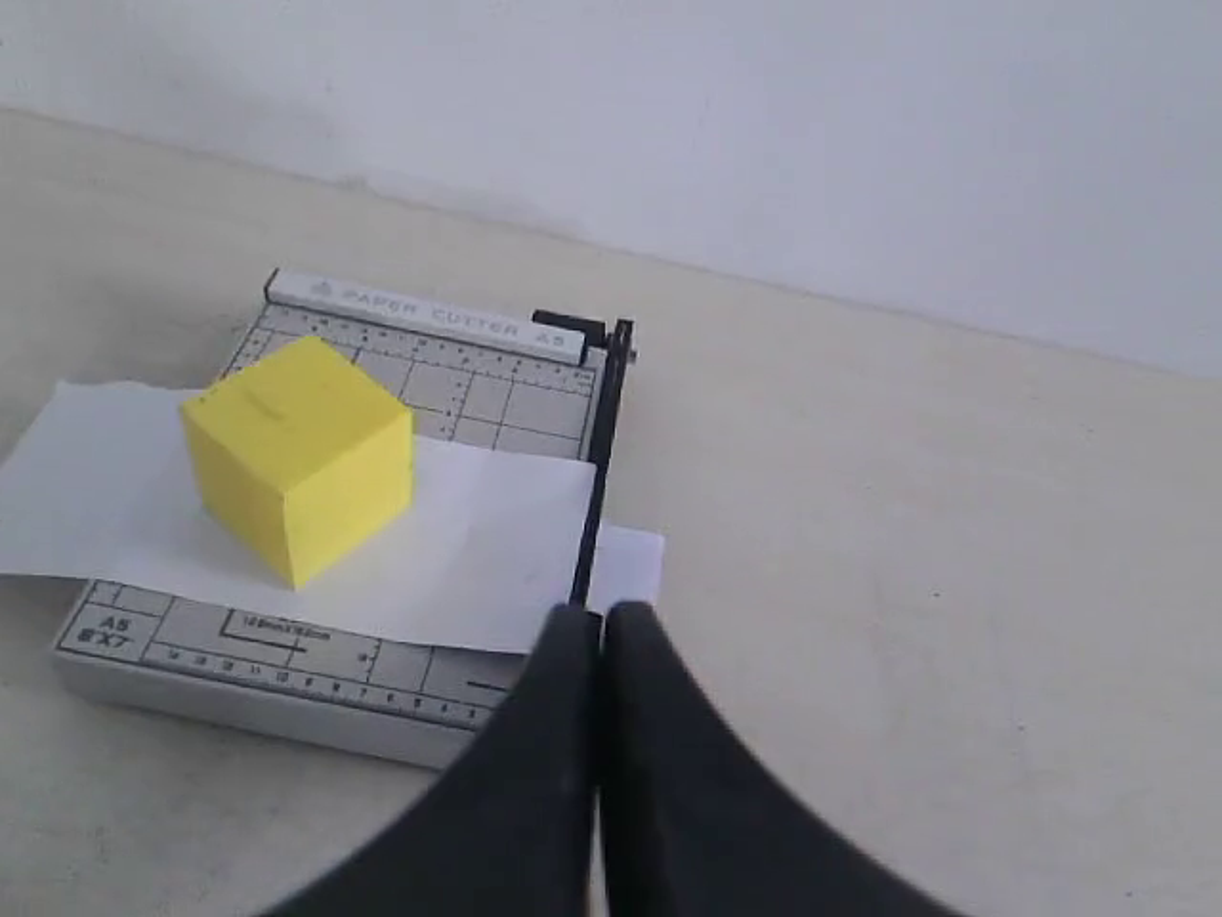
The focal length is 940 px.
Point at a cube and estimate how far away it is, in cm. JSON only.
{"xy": [298, 444], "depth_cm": 35.1}
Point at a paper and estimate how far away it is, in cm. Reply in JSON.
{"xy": [468, 572], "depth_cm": 39.1}
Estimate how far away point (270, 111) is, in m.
0.595
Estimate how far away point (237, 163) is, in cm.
62.5
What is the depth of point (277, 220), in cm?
59.0
